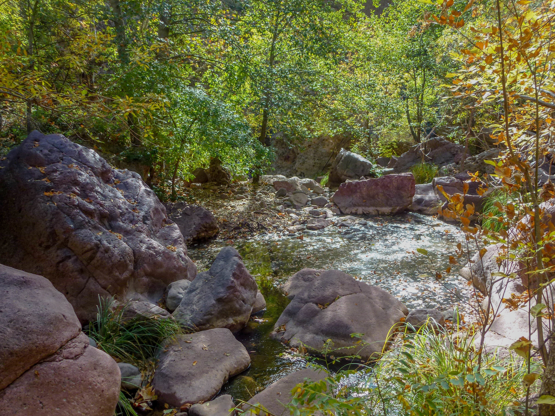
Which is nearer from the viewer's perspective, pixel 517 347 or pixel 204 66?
pixel 517 347

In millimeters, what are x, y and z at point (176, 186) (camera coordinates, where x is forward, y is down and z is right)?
(11034, -636, -2936)

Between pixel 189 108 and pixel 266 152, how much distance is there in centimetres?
234

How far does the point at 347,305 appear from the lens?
14.4 ft

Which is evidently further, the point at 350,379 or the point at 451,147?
the point at 451,147

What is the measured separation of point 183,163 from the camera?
31.9 ft

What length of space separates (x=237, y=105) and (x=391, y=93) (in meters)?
7.81

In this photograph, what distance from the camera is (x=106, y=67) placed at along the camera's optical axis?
8.62 metres

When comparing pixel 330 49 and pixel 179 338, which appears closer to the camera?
pixel 179 338

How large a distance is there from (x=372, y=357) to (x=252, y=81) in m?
7.25

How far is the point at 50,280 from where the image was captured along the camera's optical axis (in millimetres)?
4104

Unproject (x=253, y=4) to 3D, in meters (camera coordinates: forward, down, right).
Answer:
(9.32, -4.98, -0.60)

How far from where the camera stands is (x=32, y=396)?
2.18 meters

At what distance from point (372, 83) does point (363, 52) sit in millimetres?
3680

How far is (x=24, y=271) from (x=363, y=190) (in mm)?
8470

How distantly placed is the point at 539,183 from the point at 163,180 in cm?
800

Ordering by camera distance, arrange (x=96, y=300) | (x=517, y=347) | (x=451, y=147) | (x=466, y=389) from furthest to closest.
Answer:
(x=451, y=147), (x=96, y=300), (x=466, y=389), (x=517, y=347)

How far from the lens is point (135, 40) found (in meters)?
7.56

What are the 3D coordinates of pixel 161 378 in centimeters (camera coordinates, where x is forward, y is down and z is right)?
(340, 153, -104)

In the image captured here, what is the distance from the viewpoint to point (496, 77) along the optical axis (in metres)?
2.63

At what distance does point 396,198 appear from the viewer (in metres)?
10.1

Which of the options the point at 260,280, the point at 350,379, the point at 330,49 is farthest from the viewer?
the point at 330,49

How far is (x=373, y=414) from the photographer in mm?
2369
